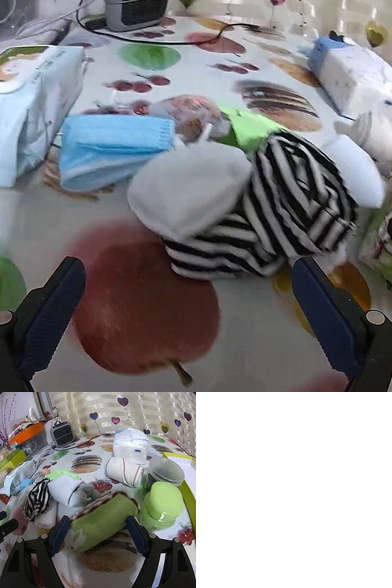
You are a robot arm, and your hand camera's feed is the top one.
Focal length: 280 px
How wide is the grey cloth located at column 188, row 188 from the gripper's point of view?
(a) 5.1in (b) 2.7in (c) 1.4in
(b)
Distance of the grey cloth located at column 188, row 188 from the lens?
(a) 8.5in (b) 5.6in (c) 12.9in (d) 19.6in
(b)
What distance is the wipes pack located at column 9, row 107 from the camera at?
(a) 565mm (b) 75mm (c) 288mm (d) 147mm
(d)
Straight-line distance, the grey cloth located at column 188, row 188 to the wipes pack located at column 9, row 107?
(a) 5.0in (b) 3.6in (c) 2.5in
(a)
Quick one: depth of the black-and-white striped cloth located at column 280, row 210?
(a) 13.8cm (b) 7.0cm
(a)
